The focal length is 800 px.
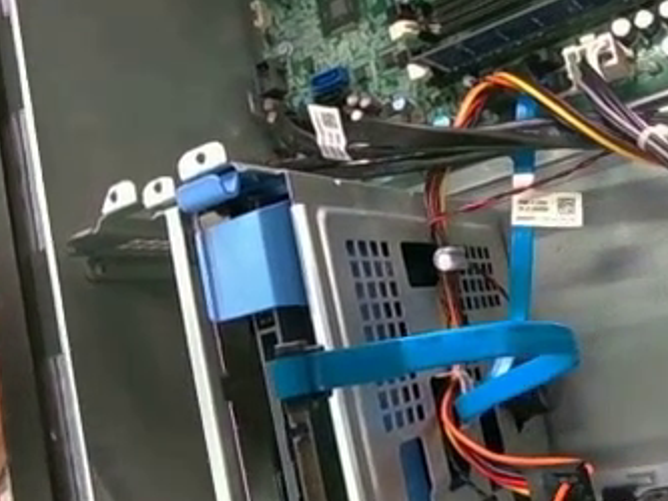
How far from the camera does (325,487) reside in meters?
0.213

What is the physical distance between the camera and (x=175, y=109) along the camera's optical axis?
334 millimetres

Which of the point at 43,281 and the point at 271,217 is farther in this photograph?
the point at 43,281

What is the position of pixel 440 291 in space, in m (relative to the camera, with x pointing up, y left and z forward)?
(-0.014, -0.037, 0.277)

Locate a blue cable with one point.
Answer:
(468, 353)

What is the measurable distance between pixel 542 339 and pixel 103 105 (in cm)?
18.8

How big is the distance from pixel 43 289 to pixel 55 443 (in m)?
0.045

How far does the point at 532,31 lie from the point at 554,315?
0.386 feet

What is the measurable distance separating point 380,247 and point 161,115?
0.123 metres

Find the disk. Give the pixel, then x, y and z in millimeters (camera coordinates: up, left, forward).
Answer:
[257, 271], at (-6, 20, 216)

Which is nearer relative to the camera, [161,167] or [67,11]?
[67,11]

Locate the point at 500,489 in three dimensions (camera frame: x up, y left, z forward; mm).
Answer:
(-85, -59, 276)

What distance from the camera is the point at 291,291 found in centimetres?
21.8

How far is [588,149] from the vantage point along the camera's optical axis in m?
0.260

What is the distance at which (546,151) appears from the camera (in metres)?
0.294

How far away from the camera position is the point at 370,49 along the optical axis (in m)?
0.364

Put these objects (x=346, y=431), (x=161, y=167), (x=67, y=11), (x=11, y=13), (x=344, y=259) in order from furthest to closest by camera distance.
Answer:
(x=161, y=167), (x=67, y=11), (x=11, y=13), (x=344, y=259), (x=346, y=431)

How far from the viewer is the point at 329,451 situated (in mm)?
216

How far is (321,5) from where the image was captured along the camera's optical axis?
0.379 metres
